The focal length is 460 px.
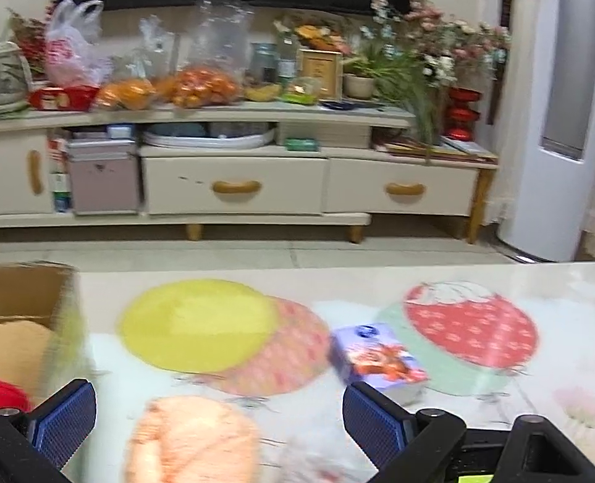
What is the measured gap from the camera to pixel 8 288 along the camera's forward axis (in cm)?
26.1

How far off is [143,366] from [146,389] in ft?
0.079

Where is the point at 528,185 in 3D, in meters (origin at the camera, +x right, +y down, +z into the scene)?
(0.727, -0.196, 1.356)

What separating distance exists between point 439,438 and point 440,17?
1564 millimetres

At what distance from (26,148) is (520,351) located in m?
1.325

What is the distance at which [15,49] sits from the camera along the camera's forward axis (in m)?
1.128

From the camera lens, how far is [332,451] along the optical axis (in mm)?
271

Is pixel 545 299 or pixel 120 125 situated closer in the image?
pixel 545 299

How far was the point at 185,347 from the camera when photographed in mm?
351

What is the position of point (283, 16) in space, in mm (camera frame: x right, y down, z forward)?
(-26, -731, 1408)

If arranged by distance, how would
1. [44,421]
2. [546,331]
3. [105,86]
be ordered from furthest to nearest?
[105,86] > [546,331] > [44,421]

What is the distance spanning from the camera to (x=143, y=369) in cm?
32.3

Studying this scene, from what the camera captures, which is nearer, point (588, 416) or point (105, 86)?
point (588, 416)

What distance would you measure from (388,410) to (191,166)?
1235 millimetres

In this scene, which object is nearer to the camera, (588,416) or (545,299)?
(588,416)

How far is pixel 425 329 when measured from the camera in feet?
1.334

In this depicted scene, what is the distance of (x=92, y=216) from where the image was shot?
1.301m

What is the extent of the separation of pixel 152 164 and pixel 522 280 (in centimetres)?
103.2

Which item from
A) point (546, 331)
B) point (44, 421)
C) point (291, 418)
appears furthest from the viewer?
point (546, 331)

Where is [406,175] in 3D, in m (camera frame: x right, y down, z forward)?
(0.316, -0.195, 1.341)

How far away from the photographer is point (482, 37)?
1.365m

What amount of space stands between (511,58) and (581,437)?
1.418 m

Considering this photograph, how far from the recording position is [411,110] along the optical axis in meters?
1.373
